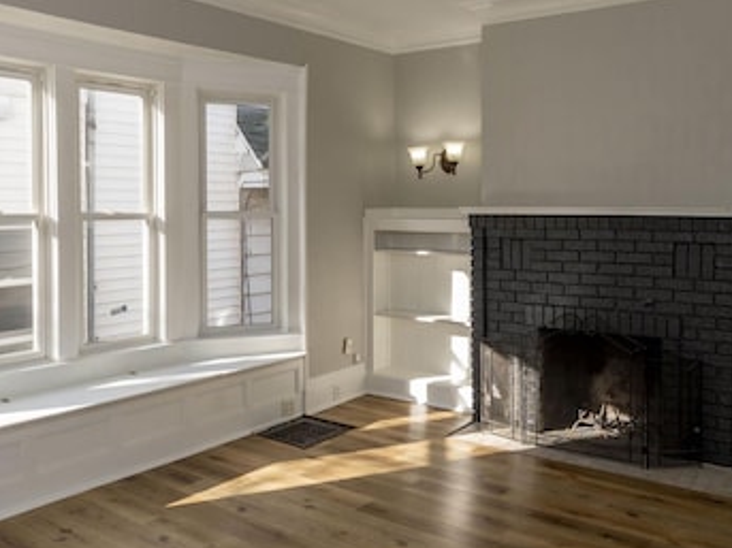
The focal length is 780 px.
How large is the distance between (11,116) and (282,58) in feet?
5.75

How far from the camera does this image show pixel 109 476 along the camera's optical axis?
435 centimetres

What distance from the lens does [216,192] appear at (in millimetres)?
5345

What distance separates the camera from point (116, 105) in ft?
15.9

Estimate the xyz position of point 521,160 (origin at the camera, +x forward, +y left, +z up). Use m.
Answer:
(5.11, -1.04, 0.75)

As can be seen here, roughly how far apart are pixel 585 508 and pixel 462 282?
2255mm

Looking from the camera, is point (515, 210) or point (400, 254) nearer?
point (515, 210)

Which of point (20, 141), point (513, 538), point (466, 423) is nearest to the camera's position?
point (513, 538)

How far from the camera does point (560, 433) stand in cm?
490

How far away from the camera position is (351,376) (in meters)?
6.00

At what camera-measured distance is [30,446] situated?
3973 mm

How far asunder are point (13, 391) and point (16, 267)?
0.68 m

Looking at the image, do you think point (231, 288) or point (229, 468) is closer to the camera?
point (229, 468)

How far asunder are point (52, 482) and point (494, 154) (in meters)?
3.32

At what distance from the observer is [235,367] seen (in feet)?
16.7

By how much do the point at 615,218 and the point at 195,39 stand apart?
2.75 meters

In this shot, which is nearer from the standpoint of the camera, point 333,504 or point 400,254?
point 333,504

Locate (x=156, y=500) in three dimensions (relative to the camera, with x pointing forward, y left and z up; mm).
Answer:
(4090, 1080, -1176)

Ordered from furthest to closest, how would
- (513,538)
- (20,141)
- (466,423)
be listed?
1. (466,423)
2. (20,141)
3. (513,538)

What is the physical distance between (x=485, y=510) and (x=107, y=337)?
2.54 m

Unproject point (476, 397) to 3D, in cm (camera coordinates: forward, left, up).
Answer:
(530, -77, -85)

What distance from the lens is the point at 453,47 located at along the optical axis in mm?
5932

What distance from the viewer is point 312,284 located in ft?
18.5
